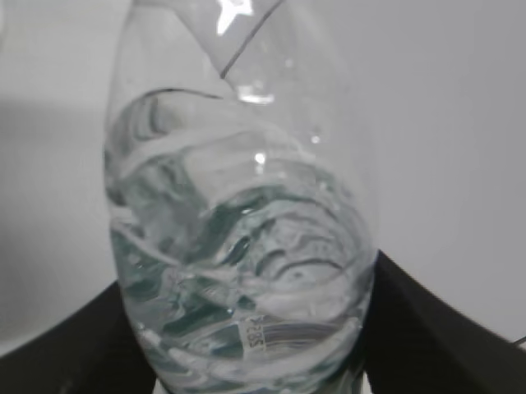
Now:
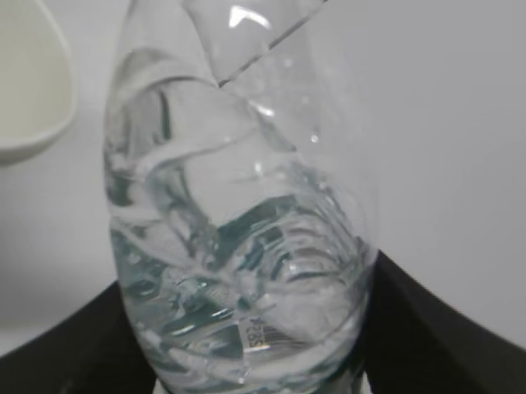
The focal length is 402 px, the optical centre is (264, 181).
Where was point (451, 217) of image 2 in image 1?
[494, 143]
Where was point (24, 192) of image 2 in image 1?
[47, 219]
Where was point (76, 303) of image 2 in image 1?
hidden
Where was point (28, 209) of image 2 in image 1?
[55, 235]
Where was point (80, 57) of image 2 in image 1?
[76, 77]
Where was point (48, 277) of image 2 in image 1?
[88, 296]
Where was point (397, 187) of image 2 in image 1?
[428, 127]
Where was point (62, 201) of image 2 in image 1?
[87, 220]
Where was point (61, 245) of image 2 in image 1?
[95, 262]
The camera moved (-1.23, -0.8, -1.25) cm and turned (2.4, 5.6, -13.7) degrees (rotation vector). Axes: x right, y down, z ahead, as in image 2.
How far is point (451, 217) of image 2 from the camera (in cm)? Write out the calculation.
Same point in image 1: (494, 143)
Lens distortion: small
Without the rotation = (494, 143) rotated by (-2.4, -5.6, 13.7) degrees = (445, 209)
Disparity in y = 209 - 217 = -8 px, too small to triangulate
Estimated depth ≈ 39.0 cm
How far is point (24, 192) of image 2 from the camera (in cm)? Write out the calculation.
Same point in image 1: (47, 219)
Lens distortion: small
Without the rotation = (47, 219) rotated by (-2.4, -5.6, 13.7) degrees = (-12, 178)
Disparity in x = -12 - 24 = -36 px
Pixels from centre = -12 - 264 = -276 px
Depth = (focal length * move right - pixels from centre * move ahead) / disparity = (402 * (-1.23) - (-276) * (-1.25)) / (-36) = (-494.46 - 345) / (-36) = -839.46 / (-36) = 23.3 cm
